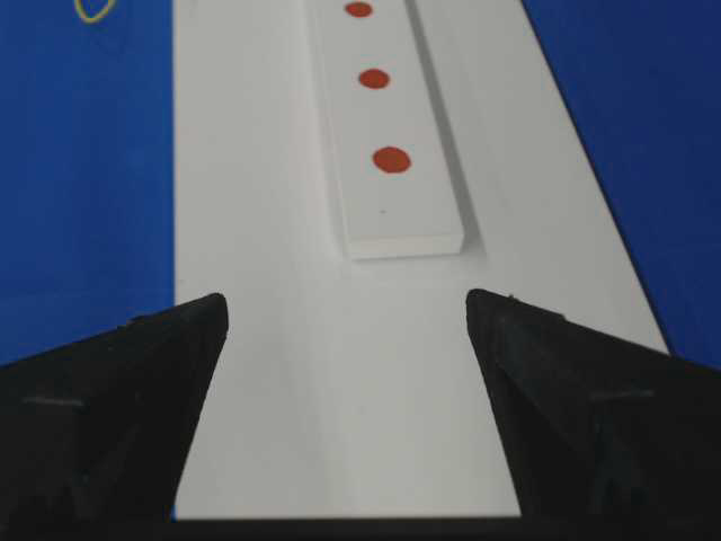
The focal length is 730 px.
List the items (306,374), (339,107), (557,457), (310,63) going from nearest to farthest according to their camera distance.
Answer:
(557,457)
(306,374)
(339,107)
(310,63)

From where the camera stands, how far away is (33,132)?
0.398m

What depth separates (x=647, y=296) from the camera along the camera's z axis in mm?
362

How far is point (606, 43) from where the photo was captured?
0.470 m

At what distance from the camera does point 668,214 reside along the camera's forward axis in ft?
1.285

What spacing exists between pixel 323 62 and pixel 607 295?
0.198 metres

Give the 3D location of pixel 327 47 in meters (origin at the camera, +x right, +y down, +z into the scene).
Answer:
(-0.016, -0.132, 0.415)

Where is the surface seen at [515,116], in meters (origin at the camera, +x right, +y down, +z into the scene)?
(0.091, -0.094, 0.417)

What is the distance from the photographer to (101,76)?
0.426 m

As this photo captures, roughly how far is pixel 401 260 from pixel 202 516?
148 millimetres

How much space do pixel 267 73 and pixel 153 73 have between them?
0.219 ft

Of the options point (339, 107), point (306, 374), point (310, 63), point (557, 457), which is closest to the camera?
point (557, 457)

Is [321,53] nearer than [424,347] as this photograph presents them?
No

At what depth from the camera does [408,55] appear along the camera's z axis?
413mm

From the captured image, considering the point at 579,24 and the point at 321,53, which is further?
the point at 579,24

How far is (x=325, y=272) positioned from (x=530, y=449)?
0.228 meters

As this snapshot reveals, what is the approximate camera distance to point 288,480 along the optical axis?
289mm

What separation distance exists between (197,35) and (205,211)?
14.1cm

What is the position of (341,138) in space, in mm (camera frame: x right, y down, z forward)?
(-7, -73, 371)

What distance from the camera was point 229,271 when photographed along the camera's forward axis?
1.133 feet

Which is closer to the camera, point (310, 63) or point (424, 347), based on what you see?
point (424, 347)

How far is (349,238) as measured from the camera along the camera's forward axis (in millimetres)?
339

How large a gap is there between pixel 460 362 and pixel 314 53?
0.220 m
